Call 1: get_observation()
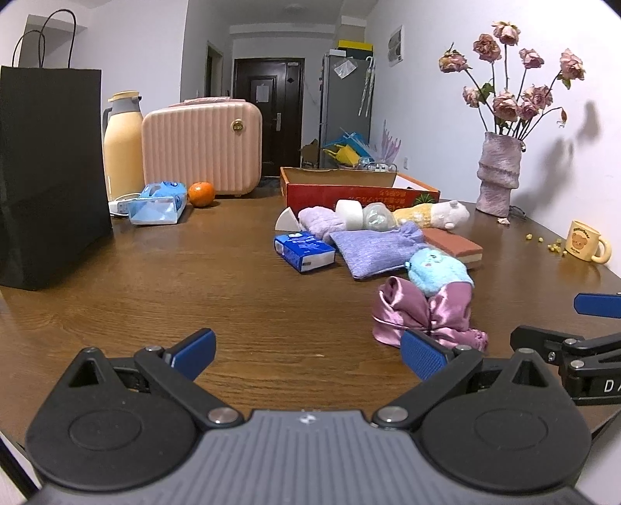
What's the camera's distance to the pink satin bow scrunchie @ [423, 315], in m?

0.230

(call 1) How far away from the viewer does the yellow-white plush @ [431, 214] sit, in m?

0.464

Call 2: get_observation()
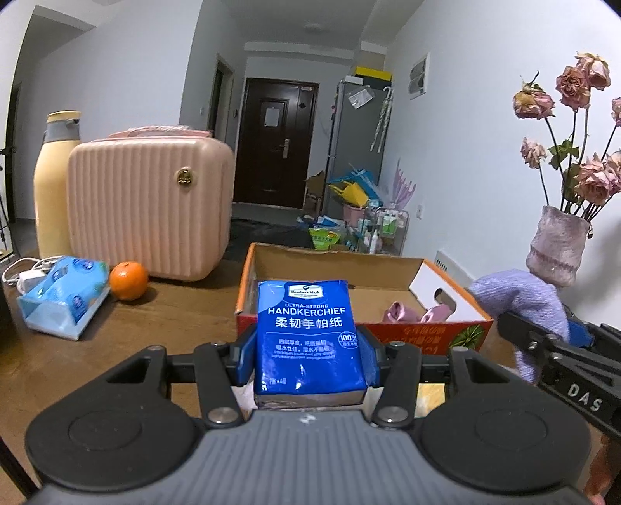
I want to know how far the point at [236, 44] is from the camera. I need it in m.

3.187

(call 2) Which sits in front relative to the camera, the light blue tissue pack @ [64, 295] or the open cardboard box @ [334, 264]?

light blue tissue pack

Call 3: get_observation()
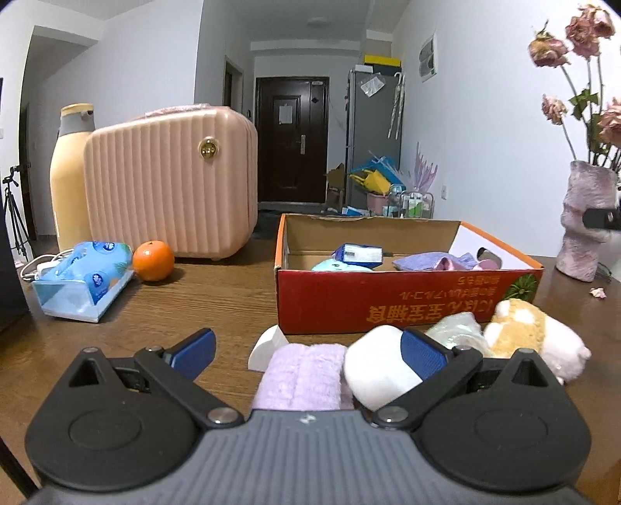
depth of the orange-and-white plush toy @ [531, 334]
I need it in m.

0.190

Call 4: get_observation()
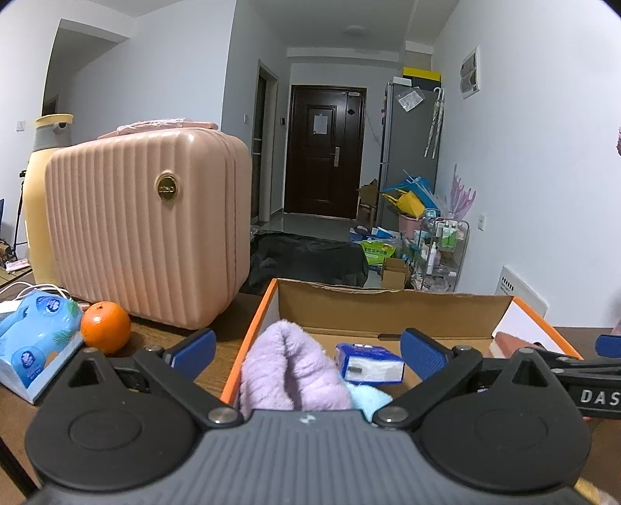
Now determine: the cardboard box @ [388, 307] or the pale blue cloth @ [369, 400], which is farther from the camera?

cardboard box

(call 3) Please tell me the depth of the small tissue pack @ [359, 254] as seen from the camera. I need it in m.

0.360

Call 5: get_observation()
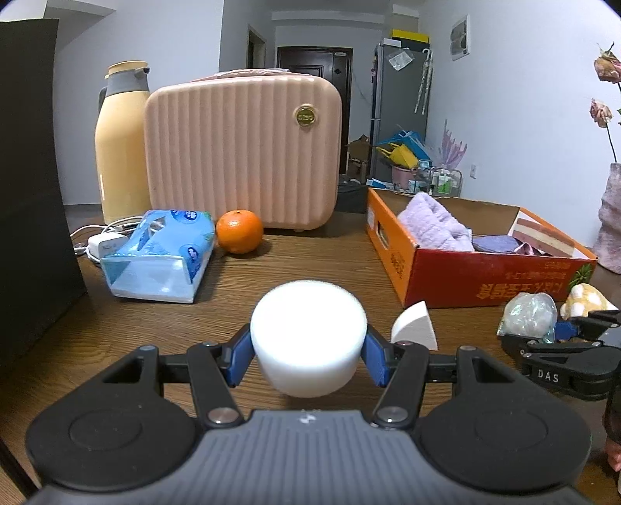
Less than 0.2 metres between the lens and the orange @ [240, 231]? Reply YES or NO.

NO

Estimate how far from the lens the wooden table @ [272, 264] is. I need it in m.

0.359

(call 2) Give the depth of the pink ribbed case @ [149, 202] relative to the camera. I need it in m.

0.396

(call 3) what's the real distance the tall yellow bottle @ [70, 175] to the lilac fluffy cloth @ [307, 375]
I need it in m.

0.558

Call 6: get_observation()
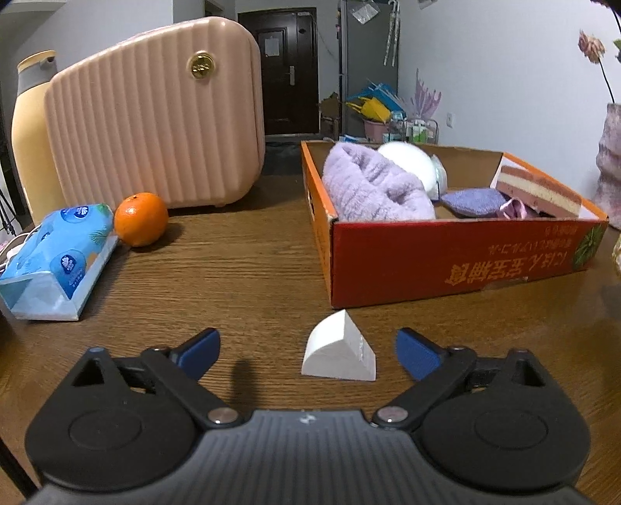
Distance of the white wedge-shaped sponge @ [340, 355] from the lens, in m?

0.146

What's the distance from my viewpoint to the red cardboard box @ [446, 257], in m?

0.184

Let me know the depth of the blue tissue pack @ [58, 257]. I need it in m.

0.177

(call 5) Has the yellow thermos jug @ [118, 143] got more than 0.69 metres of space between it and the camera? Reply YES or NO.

NO

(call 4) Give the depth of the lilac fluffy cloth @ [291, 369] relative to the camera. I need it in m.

0.176

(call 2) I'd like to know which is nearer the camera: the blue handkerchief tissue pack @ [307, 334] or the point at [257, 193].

blue handkerchief tissue pack @ [307, 334]

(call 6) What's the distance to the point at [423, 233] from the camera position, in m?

0.170

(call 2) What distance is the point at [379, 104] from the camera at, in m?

2.638

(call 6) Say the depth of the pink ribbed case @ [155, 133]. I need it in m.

0.275

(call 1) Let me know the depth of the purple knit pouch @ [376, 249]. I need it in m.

0.371

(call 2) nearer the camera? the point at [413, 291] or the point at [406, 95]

point at [413, 291]

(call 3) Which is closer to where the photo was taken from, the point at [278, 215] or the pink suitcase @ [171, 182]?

pink suitcase @ [171, 182]

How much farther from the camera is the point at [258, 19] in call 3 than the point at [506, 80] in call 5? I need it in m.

1.721

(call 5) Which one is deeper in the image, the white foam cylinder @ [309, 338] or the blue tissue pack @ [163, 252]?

blue tissue pack

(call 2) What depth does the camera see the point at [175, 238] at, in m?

0.419

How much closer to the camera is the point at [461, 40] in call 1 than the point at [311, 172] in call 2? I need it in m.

3.614

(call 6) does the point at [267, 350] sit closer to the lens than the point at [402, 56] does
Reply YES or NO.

YES

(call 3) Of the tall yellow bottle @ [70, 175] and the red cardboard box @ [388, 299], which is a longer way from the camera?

tall yellow bottle

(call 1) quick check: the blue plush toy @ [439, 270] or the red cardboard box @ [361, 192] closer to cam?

blue plush toy

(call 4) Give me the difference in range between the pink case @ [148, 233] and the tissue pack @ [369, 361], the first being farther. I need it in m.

0.050

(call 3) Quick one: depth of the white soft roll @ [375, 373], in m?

0.171

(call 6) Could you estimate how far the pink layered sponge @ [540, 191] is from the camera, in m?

0.202

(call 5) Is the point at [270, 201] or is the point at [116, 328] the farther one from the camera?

point at [270, 201]

